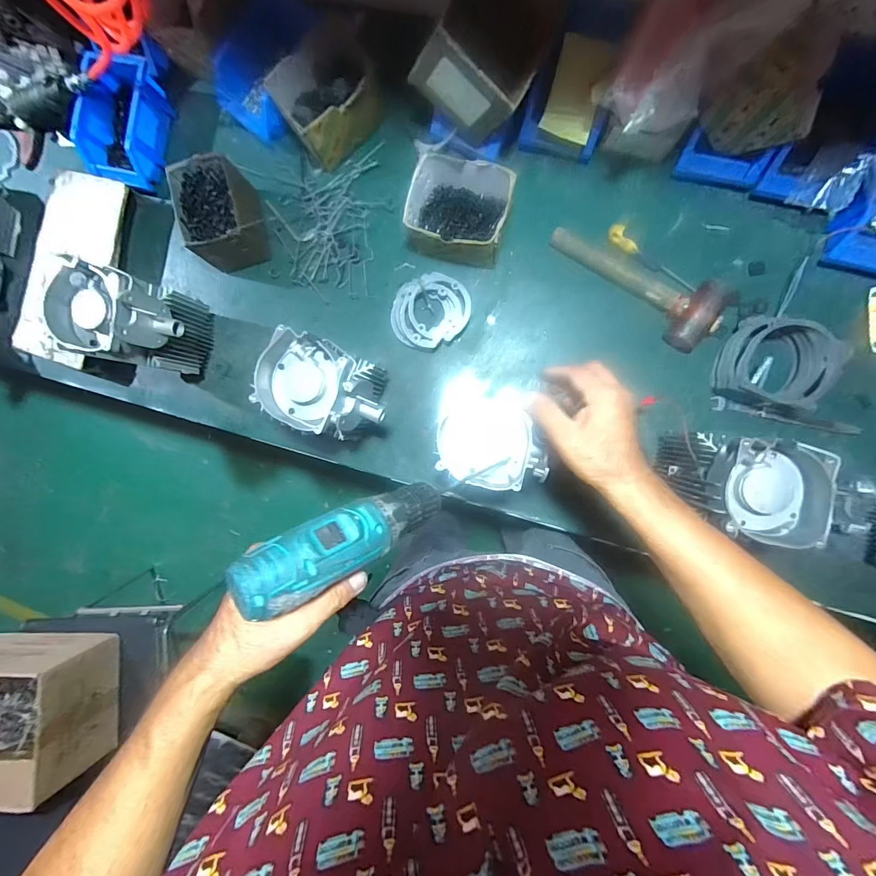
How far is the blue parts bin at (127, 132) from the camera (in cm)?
71.8
